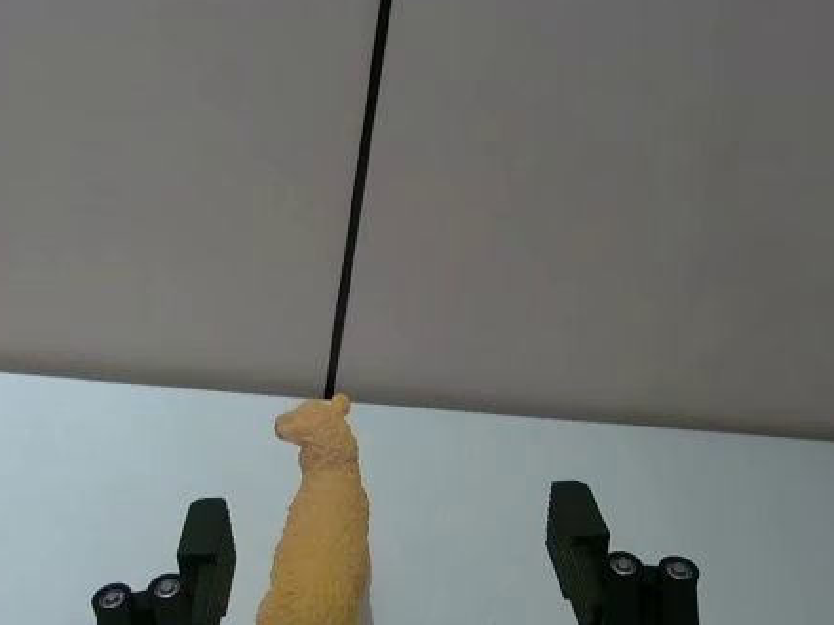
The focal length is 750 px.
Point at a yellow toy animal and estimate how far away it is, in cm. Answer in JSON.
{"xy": [320, 553], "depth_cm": 20.2}
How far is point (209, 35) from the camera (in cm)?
24.7
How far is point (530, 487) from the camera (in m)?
0.31
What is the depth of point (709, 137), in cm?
26.9
